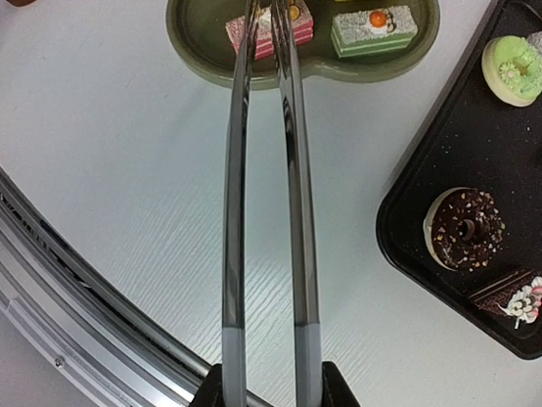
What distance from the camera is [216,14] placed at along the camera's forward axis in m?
0.268

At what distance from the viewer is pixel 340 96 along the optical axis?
0.268m

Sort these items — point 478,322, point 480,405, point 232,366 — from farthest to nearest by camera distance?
point 480,405 → point 478,322 → point 232,366

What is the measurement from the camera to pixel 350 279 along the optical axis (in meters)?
0.267

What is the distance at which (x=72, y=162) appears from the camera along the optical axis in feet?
0.936

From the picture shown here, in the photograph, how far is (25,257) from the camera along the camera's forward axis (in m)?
0.279

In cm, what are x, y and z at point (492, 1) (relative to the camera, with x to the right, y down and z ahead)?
(23.3, -21.5, 25.7)

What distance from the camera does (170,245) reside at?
0.911 feet

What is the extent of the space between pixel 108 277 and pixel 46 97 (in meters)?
0.199

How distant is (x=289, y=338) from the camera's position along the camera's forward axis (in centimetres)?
27.0

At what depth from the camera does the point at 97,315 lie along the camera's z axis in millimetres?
274

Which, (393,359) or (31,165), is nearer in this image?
(393,359)

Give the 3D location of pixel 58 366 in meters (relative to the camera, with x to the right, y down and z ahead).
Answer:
(-0.217, 0.164, 0.267)

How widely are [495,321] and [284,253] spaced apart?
201 mm

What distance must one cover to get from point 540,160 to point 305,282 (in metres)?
0.311

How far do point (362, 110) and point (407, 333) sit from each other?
19.6cm

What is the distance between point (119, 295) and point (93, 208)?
0.084 metres

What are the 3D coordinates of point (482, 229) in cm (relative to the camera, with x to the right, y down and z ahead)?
(16.8, 2.0, 23.0)

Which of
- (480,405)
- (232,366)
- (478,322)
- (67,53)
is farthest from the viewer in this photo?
(67,53)

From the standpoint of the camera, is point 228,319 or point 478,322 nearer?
point 228,319

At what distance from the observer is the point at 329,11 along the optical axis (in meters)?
0.264

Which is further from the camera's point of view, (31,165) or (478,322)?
(31,165)

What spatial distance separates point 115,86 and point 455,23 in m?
0.332
